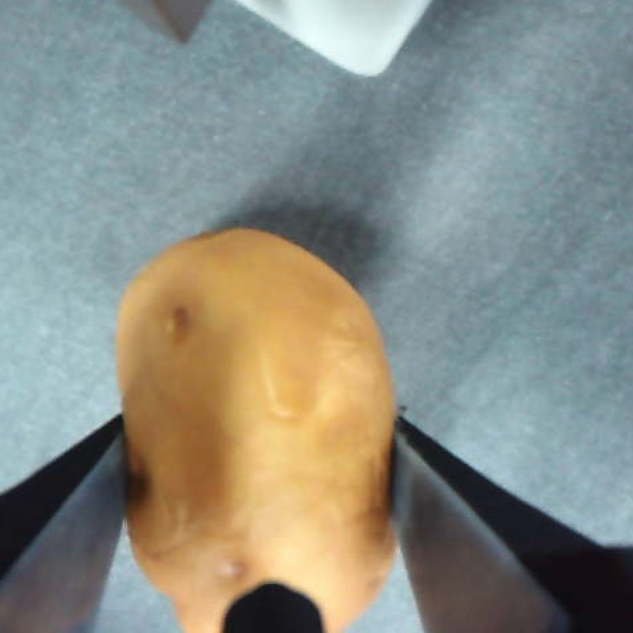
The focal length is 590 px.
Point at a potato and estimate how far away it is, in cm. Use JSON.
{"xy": [259, 398], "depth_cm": 9.7}
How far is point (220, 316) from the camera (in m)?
0.102
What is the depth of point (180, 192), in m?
0.156
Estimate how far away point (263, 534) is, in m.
0.097
